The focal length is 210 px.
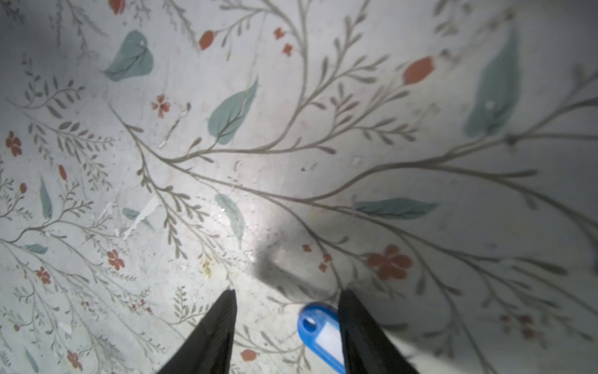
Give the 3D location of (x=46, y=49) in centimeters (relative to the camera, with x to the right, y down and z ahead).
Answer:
(-13.7, -7.0, 11.8)

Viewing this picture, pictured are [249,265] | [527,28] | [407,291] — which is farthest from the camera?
[249,265]

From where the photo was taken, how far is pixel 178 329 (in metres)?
0.132

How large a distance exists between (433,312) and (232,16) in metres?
0.139

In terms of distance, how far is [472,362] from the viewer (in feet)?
0.278

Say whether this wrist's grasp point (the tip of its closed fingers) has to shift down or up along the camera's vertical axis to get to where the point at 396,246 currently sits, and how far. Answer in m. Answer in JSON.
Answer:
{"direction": "up", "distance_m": 0.026}

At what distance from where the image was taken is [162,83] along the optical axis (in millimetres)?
101

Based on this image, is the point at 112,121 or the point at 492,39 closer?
the point at 492,39

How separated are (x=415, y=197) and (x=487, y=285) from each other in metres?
0.040

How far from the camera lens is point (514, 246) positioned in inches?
2.88

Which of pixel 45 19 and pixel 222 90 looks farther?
pixel 45 19

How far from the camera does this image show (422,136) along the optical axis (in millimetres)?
75

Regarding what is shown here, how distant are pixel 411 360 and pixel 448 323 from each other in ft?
0.078

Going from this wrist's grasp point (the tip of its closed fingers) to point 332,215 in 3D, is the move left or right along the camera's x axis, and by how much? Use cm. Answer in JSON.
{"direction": "right", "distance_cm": 2.0}

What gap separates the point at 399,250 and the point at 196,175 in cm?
9.8

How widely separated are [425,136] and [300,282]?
0.258ft

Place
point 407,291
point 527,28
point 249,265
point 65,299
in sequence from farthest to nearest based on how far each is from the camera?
1. point 65,299
2. point 249,265
3. point 407,291
4. point 527,28

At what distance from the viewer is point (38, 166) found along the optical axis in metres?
0.141

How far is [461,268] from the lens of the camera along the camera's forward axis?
79 mm

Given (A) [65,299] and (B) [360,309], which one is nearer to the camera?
(B) [360,309]

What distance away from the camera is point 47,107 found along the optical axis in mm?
127

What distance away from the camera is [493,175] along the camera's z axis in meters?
0.071

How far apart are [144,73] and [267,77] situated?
0.065 m

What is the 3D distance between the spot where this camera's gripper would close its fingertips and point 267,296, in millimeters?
17

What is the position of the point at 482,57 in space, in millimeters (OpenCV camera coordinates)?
(61, -37, 66)

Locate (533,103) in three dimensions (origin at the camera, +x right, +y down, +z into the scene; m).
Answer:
(0.076, -0.023, 0.065)

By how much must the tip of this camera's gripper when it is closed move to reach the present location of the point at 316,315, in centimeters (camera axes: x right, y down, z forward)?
(1.5, 0.9, 0.6)
